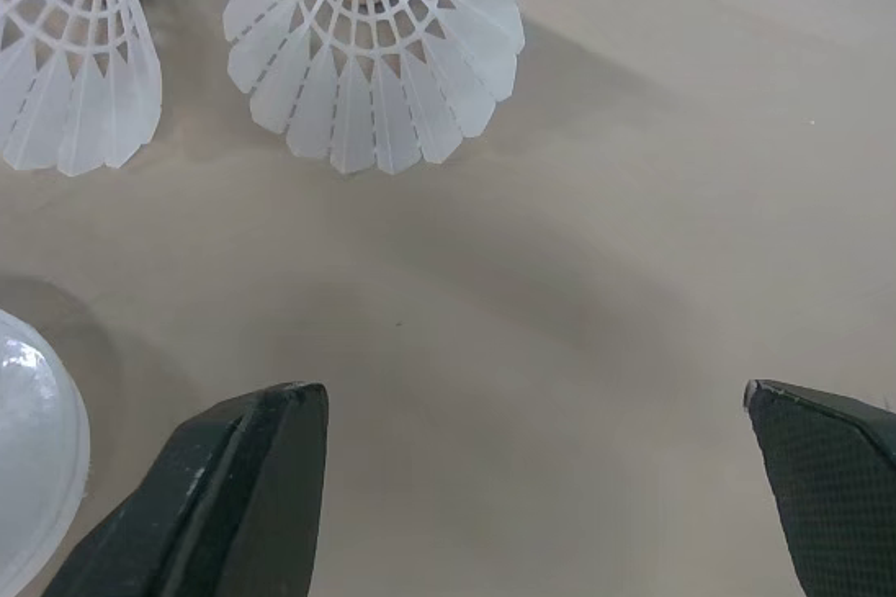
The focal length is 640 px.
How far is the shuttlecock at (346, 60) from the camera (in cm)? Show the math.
Actual span ≈ 6.9 cm
Edges: (228, 60), (517, 60)
Span in the image = 517 − 228 = 289 px
Depth = focal length × actual span ÷ span in the image = 640 × 6.9 ÷ 289 = 15.3 cm
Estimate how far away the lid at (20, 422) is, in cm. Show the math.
Actual span ≈ 4.6 cm
Edges: (20, 321), (20, 591)
Span in the image = 591 − 321 = 270 px
Depth = focal length × actual span ÷ span in the image = 640 × 4.6 ÷ 270 = 10.9 cm
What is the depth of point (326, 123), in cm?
15.0
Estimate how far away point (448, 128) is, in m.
0.156
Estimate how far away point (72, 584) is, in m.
0.055
